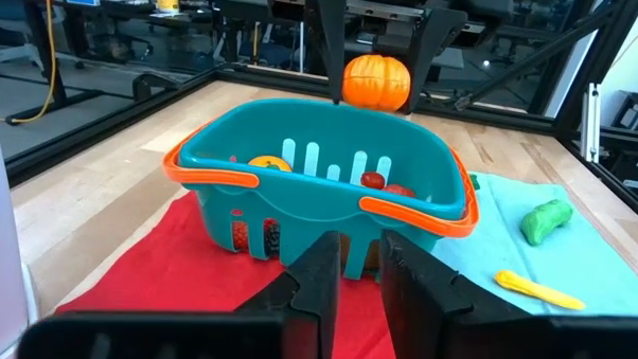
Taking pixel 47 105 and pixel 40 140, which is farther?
pixel 47 105

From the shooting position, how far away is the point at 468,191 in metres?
0.27

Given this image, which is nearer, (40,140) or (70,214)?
(70,214)

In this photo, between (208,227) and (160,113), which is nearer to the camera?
(208,227)

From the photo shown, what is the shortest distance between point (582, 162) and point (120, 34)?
4.14 metres

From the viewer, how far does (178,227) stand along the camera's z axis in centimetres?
32.2

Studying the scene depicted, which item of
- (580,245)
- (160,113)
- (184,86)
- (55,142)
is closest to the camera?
(580,245)

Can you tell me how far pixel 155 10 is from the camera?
6.448 feet

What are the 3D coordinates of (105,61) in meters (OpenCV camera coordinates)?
(-2.235, -1.231, 3.666)

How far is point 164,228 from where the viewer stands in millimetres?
320

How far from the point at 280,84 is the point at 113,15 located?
189.8 centimetres

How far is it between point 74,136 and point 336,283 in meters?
0.48

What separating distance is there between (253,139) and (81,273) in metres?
0.19

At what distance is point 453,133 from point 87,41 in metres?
4.18

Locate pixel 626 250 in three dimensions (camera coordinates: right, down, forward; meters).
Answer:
(0.347, 0.080, 0.369)

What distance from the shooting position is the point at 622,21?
0.57 meters

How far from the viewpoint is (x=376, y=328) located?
24.7 centimetres

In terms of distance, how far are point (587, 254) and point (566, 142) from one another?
402mm

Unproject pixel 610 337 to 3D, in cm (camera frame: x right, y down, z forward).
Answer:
(3.0, 1.6, 3.4)

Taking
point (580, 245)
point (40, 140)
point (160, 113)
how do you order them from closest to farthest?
point (580, 245)
point (160, 113)
point (40, 140)

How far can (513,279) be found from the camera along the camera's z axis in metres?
0.29

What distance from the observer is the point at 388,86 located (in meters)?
0.25

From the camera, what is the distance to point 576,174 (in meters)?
0.54
